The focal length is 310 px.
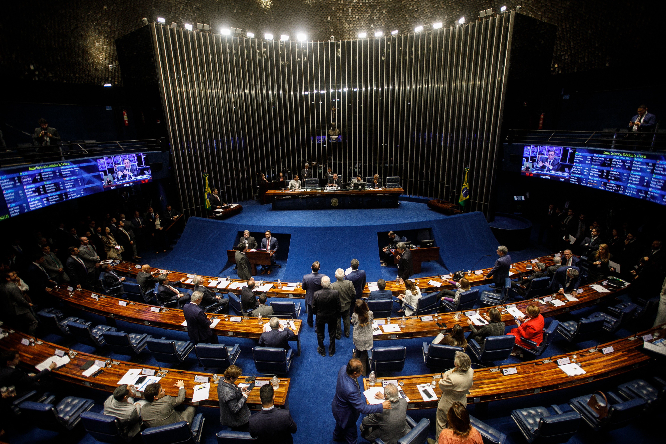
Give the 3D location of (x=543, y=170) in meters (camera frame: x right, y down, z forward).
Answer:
(6.83, -1.68, 10.15)

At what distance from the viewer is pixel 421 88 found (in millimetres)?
13961

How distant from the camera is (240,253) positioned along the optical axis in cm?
776

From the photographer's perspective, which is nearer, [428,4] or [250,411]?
[250,411]

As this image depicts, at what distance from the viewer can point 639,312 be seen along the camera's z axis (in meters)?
6.28

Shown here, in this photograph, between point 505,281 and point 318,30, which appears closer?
point 505,281

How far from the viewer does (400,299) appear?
6.61 meters

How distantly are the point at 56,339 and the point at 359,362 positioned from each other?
7005 millimetres

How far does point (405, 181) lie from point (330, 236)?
673 cm

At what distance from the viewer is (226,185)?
1413 centimetres

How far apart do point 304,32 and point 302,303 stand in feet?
44.0

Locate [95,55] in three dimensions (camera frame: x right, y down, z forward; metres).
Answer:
(-8.74, -6.12, 11.52)

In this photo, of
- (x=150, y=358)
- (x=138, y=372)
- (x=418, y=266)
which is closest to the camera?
(x=138, y=372)

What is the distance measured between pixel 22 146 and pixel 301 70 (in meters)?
10.9

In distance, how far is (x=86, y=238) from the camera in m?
7.91

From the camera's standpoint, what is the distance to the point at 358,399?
3.59 metres

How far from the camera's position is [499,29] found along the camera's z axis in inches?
432

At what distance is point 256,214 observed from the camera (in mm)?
12336

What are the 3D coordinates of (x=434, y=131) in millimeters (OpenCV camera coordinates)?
(4467, -4011, 13844)

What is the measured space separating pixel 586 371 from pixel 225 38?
15.4 meters

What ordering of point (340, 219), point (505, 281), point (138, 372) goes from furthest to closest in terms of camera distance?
1. point (340, 219)
2. point (505, 281)
3. point (138, 372)

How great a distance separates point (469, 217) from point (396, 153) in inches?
219

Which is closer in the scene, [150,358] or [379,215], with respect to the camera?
[150,358]
